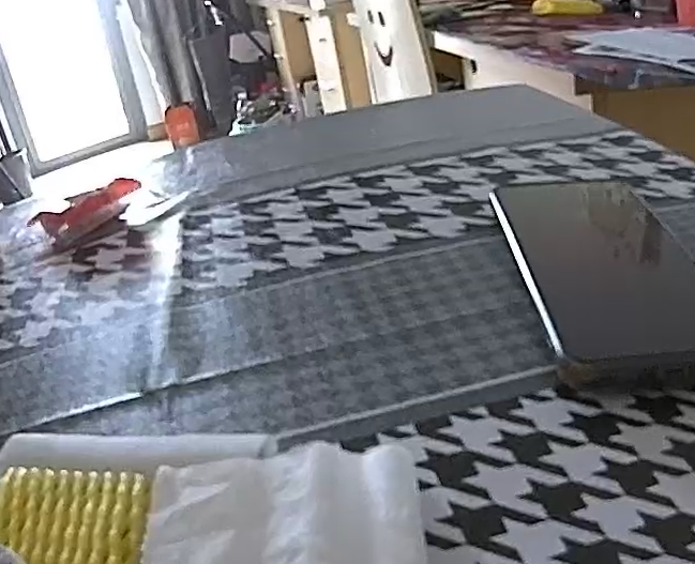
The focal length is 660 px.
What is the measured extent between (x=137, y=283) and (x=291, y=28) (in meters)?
2.424

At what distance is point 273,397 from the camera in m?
0.231

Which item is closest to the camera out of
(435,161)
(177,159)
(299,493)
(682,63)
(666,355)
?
(299,493)

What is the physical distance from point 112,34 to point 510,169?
3760 millimetres

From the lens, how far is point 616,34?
823mm

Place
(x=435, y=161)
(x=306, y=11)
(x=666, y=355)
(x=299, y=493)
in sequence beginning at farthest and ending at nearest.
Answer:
1. (x=306, y=11)
2. (x=435, y=161)
3. (x=666, y=355)
4. (x=299, y=493)

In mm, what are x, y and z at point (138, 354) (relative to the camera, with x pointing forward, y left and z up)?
(273, 90, -29)

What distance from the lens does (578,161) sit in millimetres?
397

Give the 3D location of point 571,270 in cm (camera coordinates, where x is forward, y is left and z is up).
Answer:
(25.2, -8.9, 0.7)

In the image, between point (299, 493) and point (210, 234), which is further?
point (210, 234)

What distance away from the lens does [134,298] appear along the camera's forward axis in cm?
32.0

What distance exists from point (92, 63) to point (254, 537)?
4.003 metres

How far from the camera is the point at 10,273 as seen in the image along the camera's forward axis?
0.392 m

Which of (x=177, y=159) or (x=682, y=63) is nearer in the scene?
(x=177, y=159)

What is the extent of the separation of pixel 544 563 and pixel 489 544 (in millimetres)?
16

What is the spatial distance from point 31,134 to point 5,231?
12.083 ft

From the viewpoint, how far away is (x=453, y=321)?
0.837 feet

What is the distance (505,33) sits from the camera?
0.887m

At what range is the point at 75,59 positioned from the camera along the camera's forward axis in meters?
3.552

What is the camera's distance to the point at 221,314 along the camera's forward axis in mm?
289

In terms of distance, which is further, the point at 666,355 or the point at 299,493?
the point at 666,355

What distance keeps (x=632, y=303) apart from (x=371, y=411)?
0.104 metres

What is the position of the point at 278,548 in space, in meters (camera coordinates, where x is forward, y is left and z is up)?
(0.153, 0.017, -0.066)
